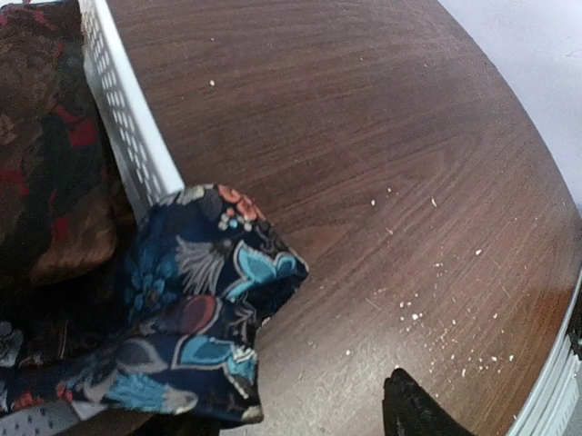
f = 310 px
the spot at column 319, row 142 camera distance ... 22.4 centimeters.
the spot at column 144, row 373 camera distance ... 6.0 centimeters.
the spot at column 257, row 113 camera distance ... 21.2 centimeters.
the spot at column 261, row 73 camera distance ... 22.6 centimeters.
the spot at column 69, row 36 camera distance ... 11.0 centimeters.
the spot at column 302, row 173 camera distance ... 21.0 centimeters.
